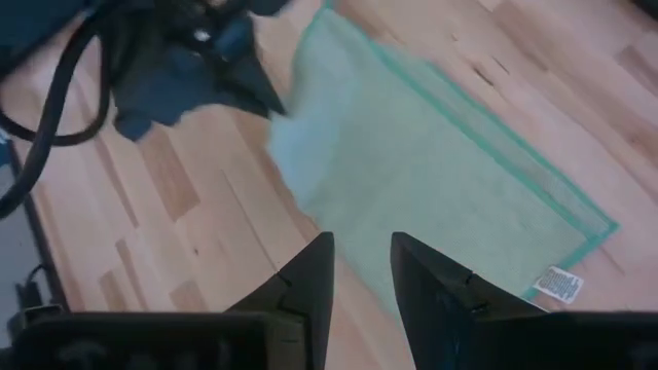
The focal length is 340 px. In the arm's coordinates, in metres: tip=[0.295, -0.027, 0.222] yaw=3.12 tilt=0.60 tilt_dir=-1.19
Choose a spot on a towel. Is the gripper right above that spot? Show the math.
Towel: at (442, 163)
Spot straight below the gripper: (404, 249)
Offset right in the picture ≈ 0.042 m
Offset up in the picture ≈ 0.085 m
Picture right, in the arm's axes = (cos(yaw), sin(yaw)) = (cos(3.12), sin(3.12)) = (-1.000, 0.022)
Picture up, in the arm's axes = (-sin(yaw), cos(yaw)) = (-0.022, -1.000)
Move = offset right × picture right + offset up × picture up = 0.042 × (-1.000, 0.022) + 0.085 × (-0.022, -1.000) = (-0.044, -0.084) m
Target = tip + move = (0.295, -0.027) + (-0.044, -0.084) = (0.251, -0.111) m
Length of the move = √((-0.044)² + (-0.084)²) = 0.095 m
Lined up (within 0.02 m)? 0.095 ≥ 0.02, so no
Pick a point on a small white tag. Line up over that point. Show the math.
Small white tag: at (560, 283)
Spot straight below the gripper: (404, 249)
Offset right in the picture ≈ 0.137 m
Offset up in the picture ≈ -0.031 m
Picture right, in the arm's axes = (cos(yaw), sin(yaw)) = (cos(3.12), sin(3.12)) = (-1.000, 0.022)
Picture up, in the arm's axes = (-sin(yaw), cos(yaw)) = (-0.022, -1.000)
Move = offset right × picture right + offset up × picture up = 0.137 × (-1.000, 0.022) + (-0.031) × (-0.022, -1.000) = (-0.136, 0.034) m
Target = tip + move = (0.295, -0.027) + (-0.136, 0.034) = (0.159, 0.007) m
Length of the move = √((-0.136)² + 0.034²) = 0.140 m
Already lined up (within 0.02 m)? 0.140 ≥ 0.02, so no
